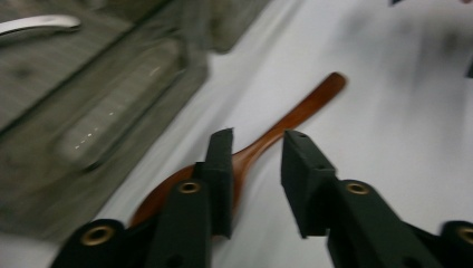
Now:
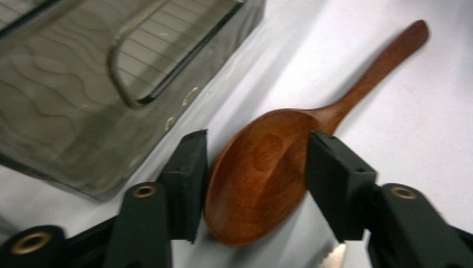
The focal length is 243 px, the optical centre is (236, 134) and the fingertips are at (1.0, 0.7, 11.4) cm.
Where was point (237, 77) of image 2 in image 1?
[185, 129]
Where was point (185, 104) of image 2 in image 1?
[138, 158]
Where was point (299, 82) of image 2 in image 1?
[238, 127]
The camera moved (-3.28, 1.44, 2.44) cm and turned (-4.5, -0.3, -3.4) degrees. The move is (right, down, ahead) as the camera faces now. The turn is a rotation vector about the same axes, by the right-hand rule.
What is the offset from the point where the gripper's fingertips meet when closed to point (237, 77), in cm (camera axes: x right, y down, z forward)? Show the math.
Same point in image 1: (185, 129)
Lens distortion: small
Without the rotation = (185, 129) rotated by (4.5, 0.3, 3.4) degrees = (187, 107)
Disparity in x = 187 - 237 = -50 px
Pixels from centre = 187 - 236 = -49 px
Depth = (focal length * move right - pixels from centre * move ahead) / disparity = (243 * (-3.28) - (-49) * 2.44) / (-50) = (-797.04 - (-119.56)) / (-50) = -677.48 / (-50) = 13.5 cm
Right of the camera = (x - centre x) * depth / focal length = (237 - 236) * 13.5 / 243 = 0.1 cm
Down from the camera = (y - centre y) * depth / focal length = (77 - 134) * 13.5 / 243 = -3.2 cm
Offset = (right, down, depth) - fingertips = (0.1, -3.2, 13.5) - (1.0, 0.7, 11.4) = (-0.9, -3.9, 2.1) cm
Between the fingers? no
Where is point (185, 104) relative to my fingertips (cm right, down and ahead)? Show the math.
Same point in image 1: (138, 158)
Lens distortion: small
Without the rotation = (138, 158) rotated by (4.5, 0.3, 3.4) degrees = (139, 133)
Disparity in x = 139 - 185 = -46 px
Pixels from centre = 139 - 236 = -97 px
Depth = (focal length * move right - pixels from centre * move ahead) / disparity = (243 * (-3.28) - (-97) * 2.44) / (-46) = (-797.04 - (-236.68)) / (-46) = -560.36 / (-46) = 12.2 cm
Right of the camera = (x - centre x) * depth / focal length = (185 - 236) * 12.2 / 243 = -2.6 cm
Down from the camera = (y - centre y) * depth / focal length = (104 - 134) * 12.2 / 243 = -1.5 cm
Offset = (right, down, depth) - fingertips = (-2.6, -1.5, 12.2) - (1.0, 0.7, 11.4) = (-3.6, -2.2, 0.8) cm
Between the fingers? no
